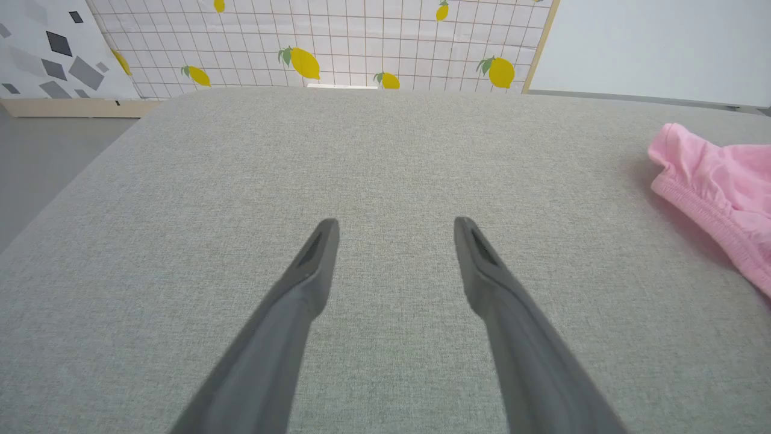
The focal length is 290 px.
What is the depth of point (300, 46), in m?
0.83
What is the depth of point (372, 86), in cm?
90.8
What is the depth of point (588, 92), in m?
1.09
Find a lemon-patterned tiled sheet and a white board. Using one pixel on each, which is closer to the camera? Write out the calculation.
Lemon-patterned tiled sheet: at (450, 46), depth: about 82.6 cm
White board: at (652, 49), depth: about 97.6 cm
Comparison: 82.6 < 97.6
Answer: lemon-patterned tiled sheet
